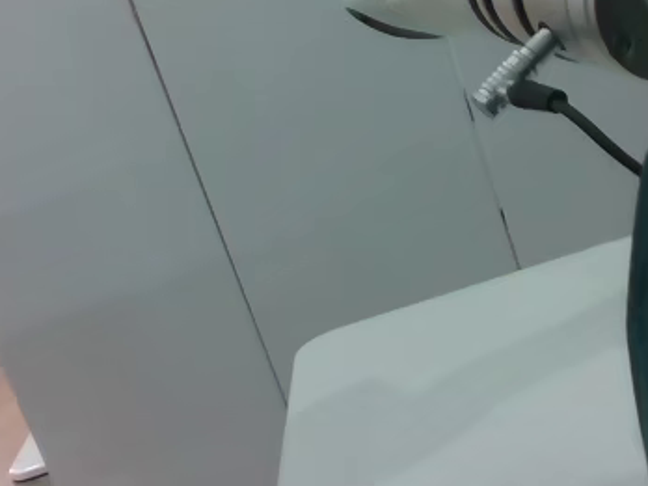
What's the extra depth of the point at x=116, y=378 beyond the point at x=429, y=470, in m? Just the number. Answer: 1.13
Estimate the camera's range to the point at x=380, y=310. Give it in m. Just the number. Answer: 1.55
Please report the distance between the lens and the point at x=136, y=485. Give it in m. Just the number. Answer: 1.70
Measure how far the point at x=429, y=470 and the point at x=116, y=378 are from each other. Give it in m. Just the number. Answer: 1.19
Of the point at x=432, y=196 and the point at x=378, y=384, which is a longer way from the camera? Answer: point at x=432, y=196
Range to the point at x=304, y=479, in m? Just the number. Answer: 0.54
